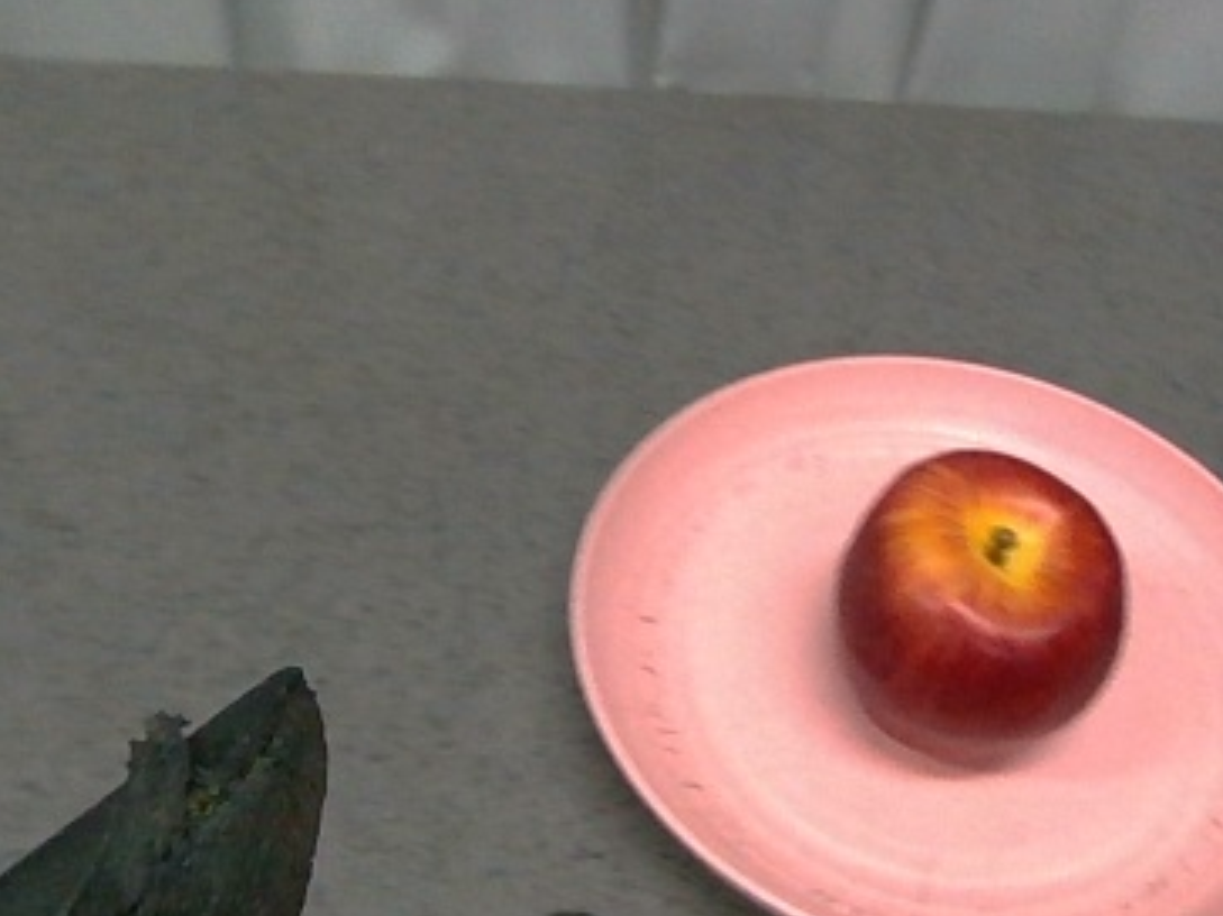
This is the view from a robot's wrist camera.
**Question:** Splitting the image down the middle, would the right piece hold more or less of the apple than the left piece?
(a) less
(b) more
**Answer:** (b) more

**Question:** Suppose someone pokes the apple so it slides left in the picture; does it go away from the centre or toward the centre of the frame?
(a) toward the centre
(b) away from the centre
**Answer:** (a) toward the centre

**Question:** If this photo were printed across a two-page spread, which page would the plate near (1089, 860) be on, left or right?
(a) right
(b) left
**Answer:** (a) right

**Question:** Splitting the image down the middle, would the left piece hold less or more of the plate near (1089, 860) than the right piece?
(a) less
(b) more
**Answer:** (a) less

